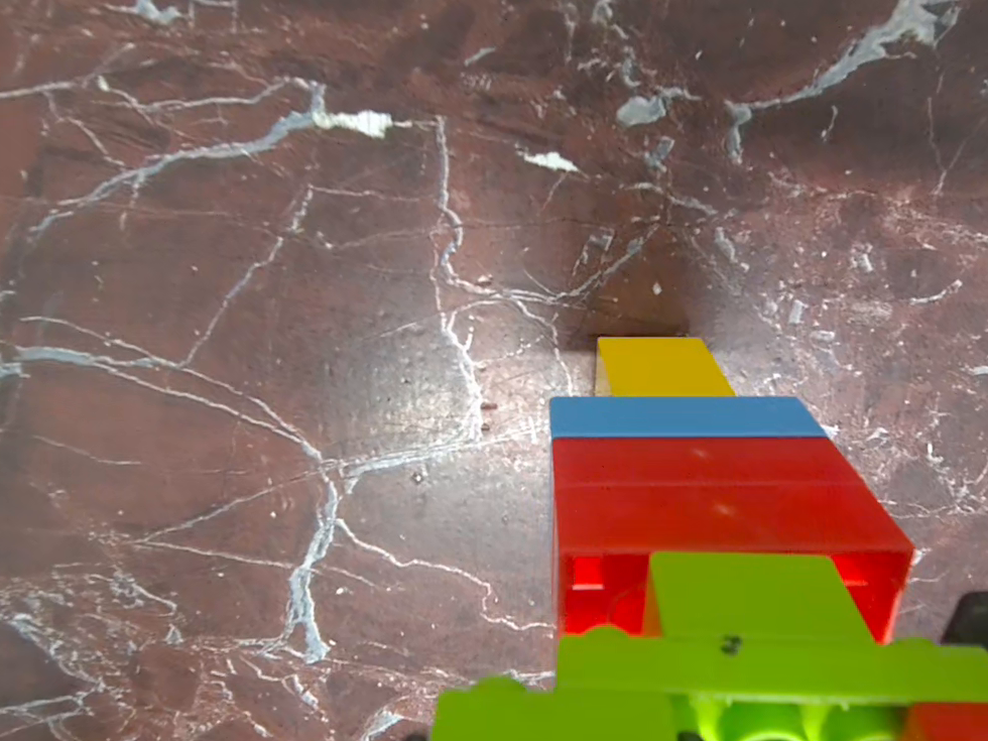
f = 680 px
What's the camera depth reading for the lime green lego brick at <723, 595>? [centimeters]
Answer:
10.9 centimetres
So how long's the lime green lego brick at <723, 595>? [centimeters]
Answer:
3.2 centimetres
